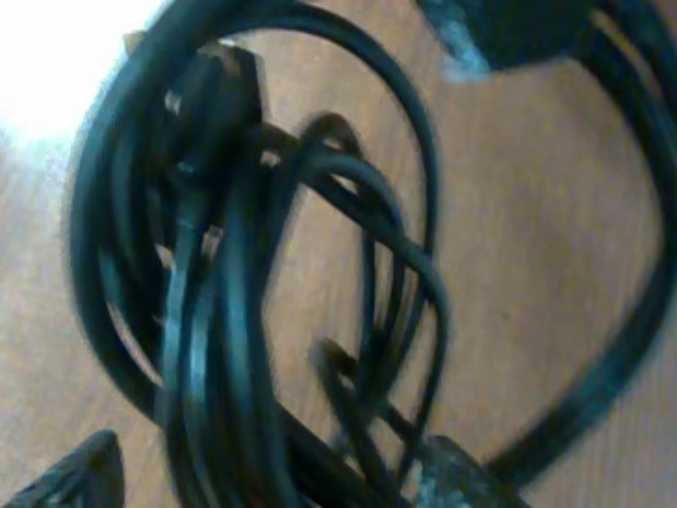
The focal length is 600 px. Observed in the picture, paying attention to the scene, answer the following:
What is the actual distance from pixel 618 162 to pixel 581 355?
0.156 m

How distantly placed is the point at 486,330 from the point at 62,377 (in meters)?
0.248

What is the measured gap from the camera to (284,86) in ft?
1.332

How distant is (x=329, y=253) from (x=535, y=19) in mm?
286

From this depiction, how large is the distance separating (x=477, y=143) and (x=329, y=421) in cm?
22.1

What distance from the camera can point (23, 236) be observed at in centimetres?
32.4

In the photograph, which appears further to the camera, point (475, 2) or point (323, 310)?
point (323, 310)

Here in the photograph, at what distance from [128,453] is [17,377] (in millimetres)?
70

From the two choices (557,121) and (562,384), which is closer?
(562,384)

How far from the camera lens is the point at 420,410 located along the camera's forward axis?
1.102ft

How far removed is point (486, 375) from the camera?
36.9 centimetres

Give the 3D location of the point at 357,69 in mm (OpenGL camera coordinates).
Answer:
(12, 130, -427)

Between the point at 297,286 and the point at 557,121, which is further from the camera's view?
the point at 557,121

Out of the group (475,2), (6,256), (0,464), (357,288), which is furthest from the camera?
(357,288)

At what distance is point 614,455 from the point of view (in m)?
0.373

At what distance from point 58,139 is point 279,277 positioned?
15.8 centimetres

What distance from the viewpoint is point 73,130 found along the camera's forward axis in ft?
1.163

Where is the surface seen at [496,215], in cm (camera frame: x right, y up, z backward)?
(10.4, 2.6, -41.3)

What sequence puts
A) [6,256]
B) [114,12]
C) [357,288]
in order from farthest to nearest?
1. [114,12]
2. [357,288]
3. [6,256]

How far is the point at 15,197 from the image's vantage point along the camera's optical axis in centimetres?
33.0

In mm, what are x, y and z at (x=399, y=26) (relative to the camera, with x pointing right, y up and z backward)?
(45, 169, -453)

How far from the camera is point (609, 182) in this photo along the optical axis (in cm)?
45.0

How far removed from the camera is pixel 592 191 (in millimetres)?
443
